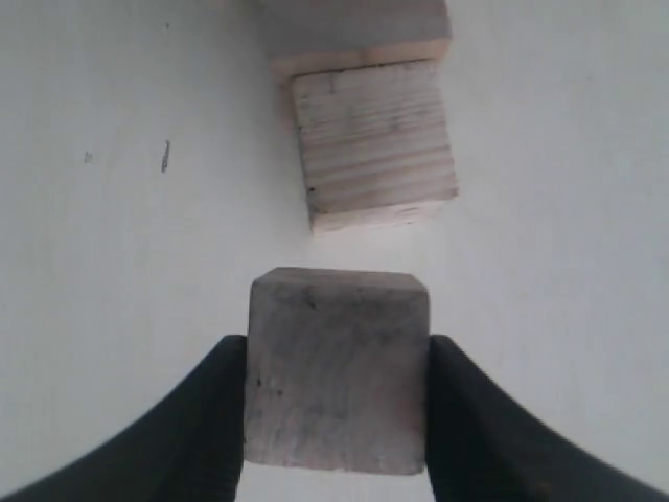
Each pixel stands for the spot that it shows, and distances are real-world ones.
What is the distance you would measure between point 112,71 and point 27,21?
0.153 feet

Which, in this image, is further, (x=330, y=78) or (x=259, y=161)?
(x=259, y=161)

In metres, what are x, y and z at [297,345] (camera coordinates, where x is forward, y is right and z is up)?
(0.102, -0.007, -0.023)

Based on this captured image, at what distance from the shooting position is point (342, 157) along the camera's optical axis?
0.17m

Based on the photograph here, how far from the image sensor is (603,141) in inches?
9.30

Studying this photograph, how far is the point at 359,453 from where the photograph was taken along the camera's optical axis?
0.10 m

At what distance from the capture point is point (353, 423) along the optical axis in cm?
10.2

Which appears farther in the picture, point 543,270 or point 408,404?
point 543,270

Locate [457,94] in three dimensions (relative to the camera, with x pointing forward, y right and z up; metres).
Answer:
(0.237, 0.057, 0.062)

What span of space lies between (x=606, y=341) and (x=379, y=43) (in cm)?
15.8

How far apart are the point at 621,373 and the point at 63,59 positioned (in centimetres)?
28.1

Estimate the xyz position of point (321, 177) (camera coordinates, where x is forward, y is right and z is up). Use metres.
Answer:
(0.171, -0.004, 0.018)

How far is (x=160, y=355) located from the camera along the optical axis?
0.22 meters

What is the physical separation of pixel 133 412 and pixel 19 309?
0.07 m

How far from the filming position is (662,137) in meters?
0.24

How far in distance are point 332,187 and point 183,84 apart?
0.11 meters

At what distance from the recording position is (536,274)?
0.742ft

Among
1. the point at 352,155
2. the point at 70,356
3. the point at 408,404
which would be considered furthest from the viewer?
the point at 70,356

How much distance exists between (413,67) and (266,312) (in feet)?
0.38

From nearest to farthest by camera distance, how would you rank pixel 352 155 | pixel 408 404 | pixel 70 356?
pixel 408 404 → pixel 352 155 → pixel 70 356

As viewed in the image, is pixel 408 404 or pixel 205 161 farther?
pixel 205 161

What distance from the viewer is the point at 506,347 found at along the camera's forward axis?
0.22 m

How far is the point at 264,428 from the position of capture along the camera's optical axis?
0.337ft
